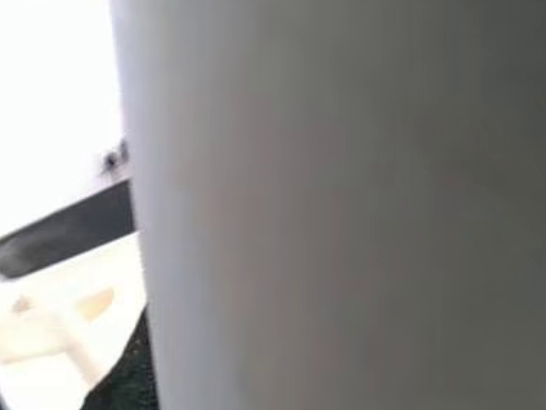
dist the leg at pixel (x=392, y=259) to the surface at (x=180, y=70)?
2.3 centimeters

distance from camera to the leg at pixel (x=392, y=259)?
4.7 centimeters

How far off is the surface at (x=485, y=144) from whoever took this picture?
4.3 centimeters

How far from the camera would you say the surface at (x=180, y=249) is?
5.4 centimeters

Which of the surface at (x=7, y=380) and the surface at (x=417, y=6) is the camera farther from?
the surface at (x=7, y=380)

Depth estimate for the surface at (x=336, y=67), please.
4.4 centimeters

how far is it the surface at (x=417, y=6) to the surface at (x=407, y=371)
2.9 centimeters

